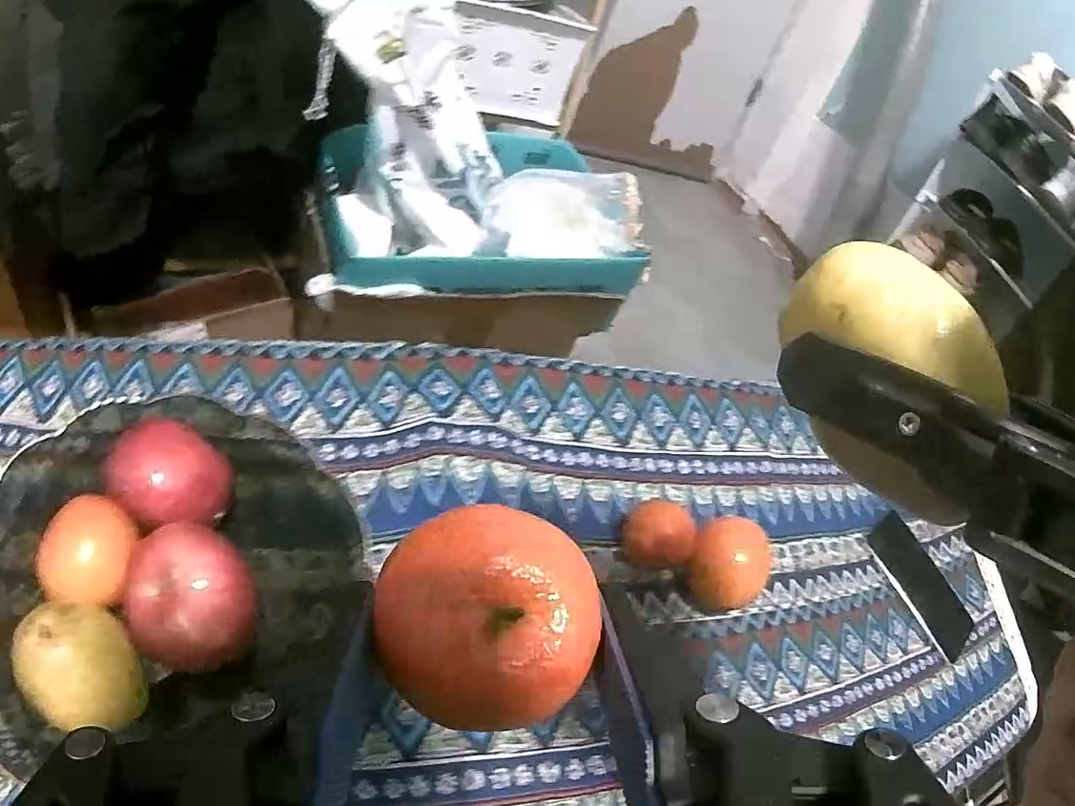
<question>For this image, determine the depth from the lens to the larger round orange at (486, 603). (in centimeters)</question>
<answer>9.3</answer>
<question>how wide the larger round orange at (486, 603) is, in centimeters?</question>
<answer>4.0</answer>
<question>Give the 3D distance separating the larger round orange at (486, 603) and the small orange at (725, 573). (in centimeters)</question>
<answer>28.9</answer>
